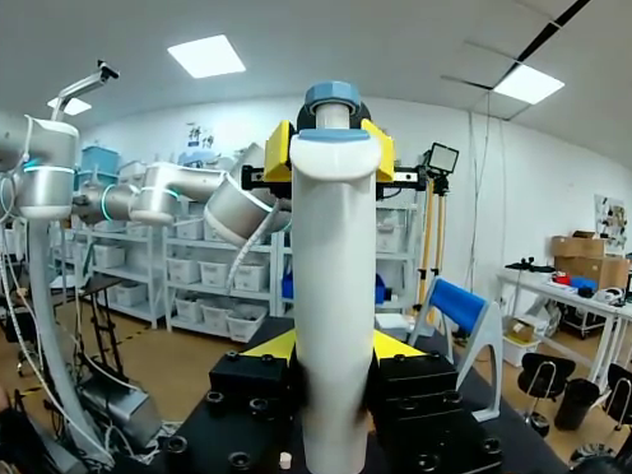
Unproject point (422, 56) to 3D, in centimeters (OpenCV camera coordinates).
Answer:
(87.8, -154.5, 178.5)

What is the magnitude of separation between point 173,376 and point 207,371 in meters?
0.278

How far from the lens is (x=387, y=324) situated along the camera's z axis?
874 mm

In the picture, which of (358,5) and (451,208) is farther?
(451,208)

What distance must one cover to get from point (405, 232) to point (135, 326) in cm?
302.0

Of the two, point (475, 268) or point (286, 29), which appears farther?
point (475, 268)

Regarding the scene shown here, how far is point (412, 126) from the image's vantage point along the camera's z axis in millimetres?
2634

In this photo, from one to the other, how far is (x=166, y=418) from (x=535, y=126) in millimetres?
4685

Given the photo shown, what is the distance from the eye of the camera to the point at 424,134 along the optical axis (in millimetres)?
2622

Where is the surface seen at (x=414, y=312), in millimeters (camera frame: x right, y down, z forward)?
(787, 615, 2002)

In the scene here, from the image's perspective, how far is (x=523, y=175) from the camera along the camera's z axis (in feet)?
8.256

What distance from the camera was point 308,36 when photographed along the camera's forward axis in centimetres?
170.4

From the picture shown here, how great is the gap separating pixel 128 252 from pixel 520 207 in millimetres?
4979

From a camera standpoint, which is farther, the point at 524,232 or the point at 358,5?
the point at 524,232

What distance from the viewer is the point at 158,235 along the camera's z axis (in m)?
2.607

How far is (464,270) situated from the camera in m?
2.601

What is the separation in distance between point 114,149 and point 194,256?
2.239 m

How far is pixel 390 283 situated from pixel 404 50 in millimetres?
2227

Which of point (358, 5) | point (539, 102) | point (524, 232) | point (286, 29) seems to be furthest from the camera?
point (524, 232)

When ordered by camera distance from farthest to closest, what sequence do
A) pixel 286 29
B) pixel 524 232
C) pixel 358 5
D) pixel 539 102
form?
pixel 524 232, pixel 539 102, pixel 286 29, pixel 358 5

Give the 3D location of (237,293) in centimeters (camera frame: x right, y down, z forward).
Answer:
(-70.0, 50.1, 228.5)

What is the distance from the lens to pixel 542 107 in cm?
193.8

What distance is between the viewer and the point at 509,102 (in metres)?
2.116
